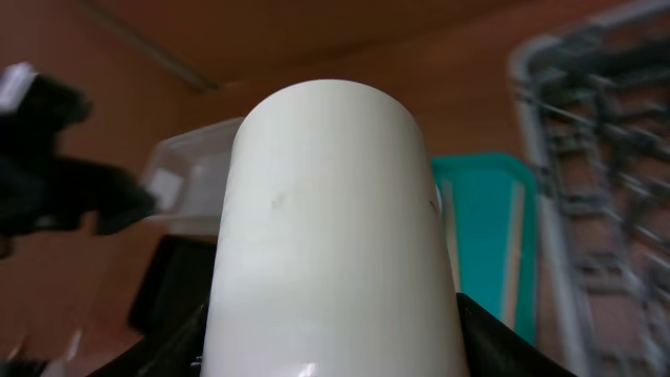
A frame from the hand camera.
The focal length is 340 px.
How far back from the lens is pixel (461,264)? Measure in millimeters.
It's 379 millimeters away.

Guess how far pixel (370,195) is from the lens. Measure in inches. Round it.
Looks like 3 inches.

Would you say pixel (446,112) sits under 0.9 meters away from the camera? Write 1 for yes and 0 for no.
1

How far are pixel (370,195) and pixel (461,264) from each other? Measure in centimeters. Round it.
I'd say 35 centimeters.

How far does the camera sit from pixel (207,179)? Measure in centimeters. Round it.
It's roughly 77 centimeters from the lens.

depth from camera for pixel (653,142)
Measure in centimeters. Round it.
It's 31 centimeters away.

